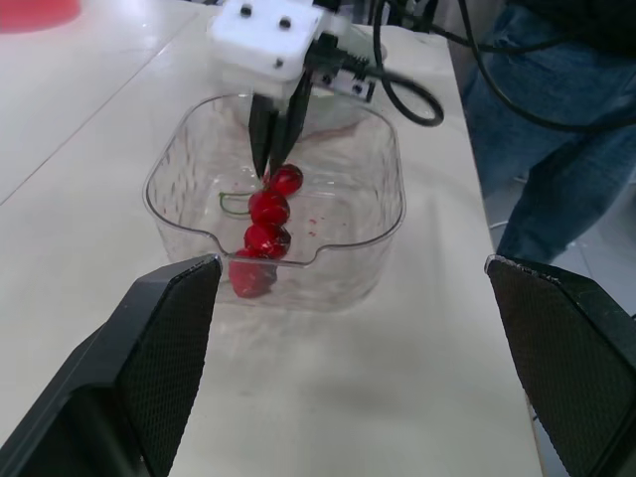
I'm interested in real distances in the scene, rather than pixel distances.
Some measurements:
Point (55, 183) from point (75, 116), distance? -> 109 mm
is point (437, 219) further away than 420 mm from cam
Answer yes or no. -> No
Guess how far point (506, 164) is from the lens. -> 750 mm
